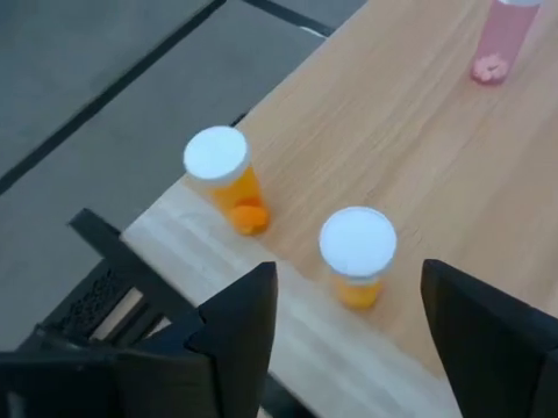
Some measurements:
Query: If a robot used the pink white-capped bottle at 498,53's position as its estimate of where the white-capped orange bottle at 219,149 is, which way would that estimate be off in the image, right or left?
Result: right
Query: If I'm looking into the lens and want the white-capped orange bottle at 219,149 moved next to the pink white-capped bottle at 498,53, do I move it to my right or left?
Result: left
